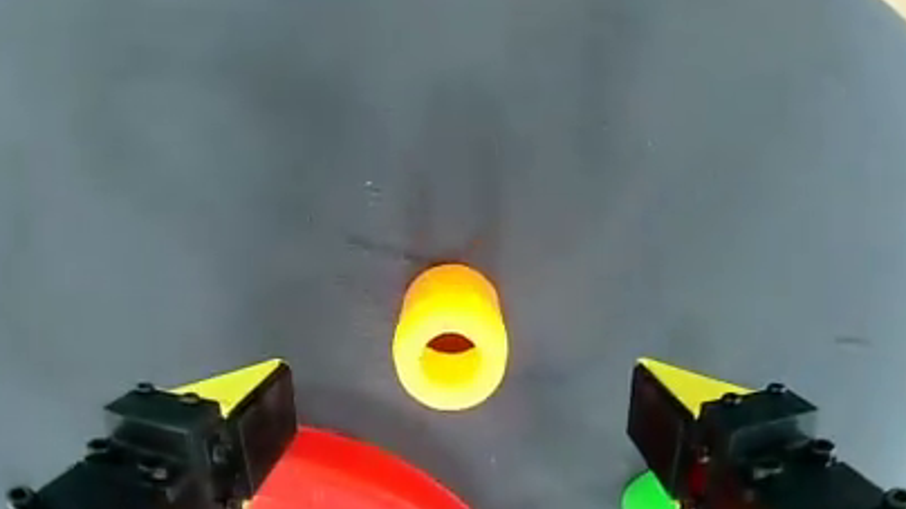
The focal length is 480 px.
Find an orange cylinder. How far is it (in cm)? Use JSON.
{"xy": [451, 341], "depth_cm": 11.6}
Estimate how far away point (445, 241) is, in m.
0.157
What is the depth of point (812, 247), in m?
0.164
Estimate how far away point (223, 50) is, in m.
0.153
